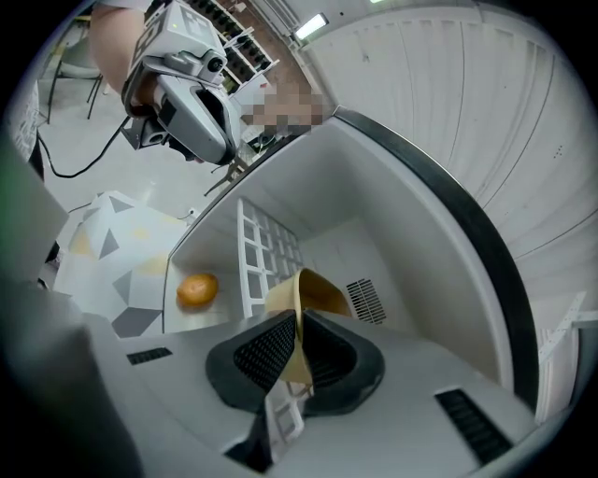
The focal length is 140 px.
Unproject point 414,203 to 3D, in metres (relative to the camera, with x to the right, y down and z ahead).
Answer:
(0.075, -0.022, 0.075)

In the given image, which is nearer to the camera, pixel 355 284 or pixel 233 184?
pixel 233 184

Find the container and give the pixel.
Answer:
(318,290)

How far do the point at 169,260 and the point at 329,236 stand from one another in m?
0.39

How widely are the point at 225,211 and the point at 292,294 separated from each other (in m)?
0.17

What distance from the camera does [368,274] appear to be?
247 millimetres

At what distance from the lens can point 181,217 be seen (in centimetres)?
111.0

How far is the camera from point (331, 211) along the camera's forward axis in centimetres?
26.7

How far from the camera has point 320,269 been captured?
29.6cm

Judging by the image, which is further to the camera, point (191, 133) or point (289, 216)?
point (289, 216)

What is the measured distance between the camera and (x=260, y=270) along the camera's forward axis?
159mm

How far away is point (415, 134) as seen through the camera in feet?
4.98

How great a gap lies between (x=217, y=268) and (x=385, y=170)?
1.299ft

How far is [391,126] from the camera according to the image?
6.317ft

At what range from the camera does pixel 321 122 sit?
0.463ft

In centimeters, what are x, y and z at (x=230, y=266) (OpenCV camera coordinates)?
(-17.9, 7.7, 34.4)

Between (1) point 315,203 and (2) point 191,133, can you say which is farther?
(1) point 315,203

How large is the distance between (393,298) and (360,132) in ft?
0.83
